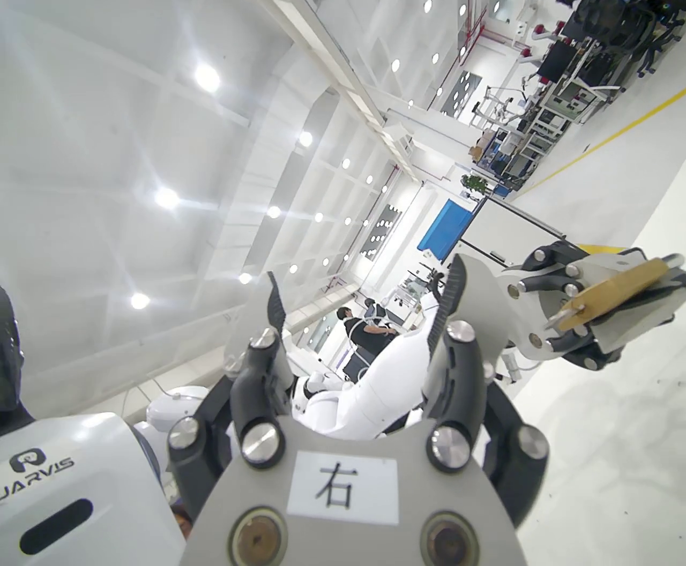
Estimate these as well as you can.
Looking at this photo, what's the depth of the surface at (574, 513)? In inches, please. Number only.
9.4
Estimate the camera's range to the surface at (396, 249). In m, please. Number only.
7.167
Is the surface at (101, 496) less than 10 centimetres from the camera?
no
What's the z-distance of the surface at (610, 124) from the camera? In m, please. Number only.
2.842
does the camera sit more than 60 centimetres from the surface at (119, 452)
no
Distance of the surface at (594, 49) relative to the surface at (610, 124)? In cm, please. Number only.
125.5
